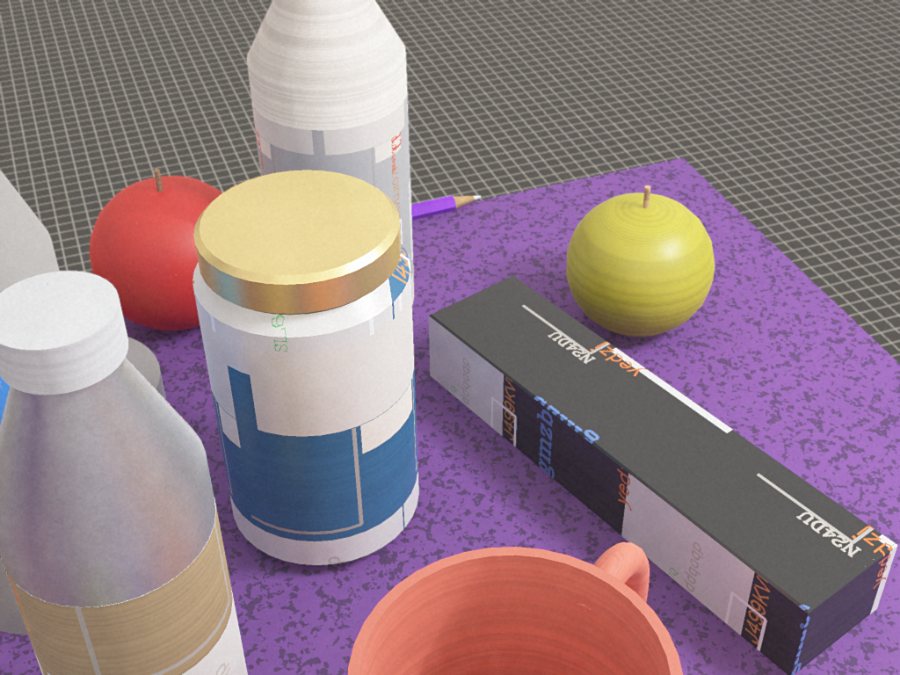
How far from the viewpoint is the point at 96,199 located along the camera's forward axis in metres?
1.925

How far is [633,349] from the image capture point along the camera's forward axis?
542 mm

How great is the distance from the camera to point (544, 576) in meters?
0.330

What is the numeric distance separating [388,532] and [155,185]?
0.646 ft

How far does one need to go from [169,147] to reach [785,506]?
178.4 cm

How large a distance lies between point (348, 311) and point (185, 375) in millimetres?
178

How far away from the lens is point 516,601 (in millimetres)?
339

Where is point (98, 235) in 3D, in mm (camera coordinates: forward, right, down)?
(525, -153, -45)

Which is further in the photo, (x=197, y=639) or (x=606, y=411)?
(x=606, y=411)

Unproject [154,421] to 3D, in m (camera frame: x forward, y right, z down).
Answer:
(0.293, -0.072, 0.020)

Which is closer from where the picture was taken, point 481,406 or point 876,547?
point 876,547

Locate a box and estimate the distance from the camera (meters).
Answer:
(664, 473), 0.431 meters

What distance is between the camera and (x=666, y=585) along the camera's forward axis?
43.5 cm

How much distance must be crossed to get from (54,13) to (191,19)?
29.2 centimetres

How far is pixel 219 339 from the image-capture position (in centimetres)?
38.5

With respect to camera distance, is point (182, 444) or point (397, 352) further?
point (397, 352)

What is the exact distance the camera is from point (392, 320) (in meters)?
0.389

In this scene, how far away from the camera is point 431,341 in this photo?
51.4 cm
